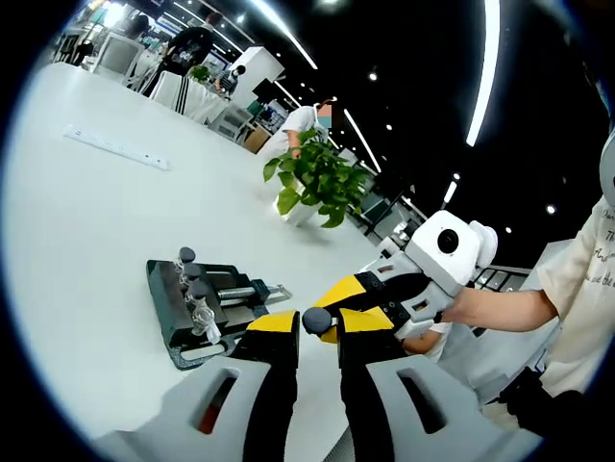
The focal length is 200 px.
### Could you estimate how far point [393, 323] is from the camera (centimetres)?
12.2 centimetres

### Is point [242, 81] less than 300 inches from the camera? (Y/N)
Y

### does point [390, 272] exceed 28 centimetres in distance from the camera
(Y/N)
N

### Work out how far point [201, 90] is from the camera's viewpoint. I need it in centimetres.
75.6 centimetres

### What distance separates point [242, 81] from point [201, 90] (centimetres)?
424.3 centimetres

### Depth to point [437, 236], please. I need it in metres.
0.169 metres

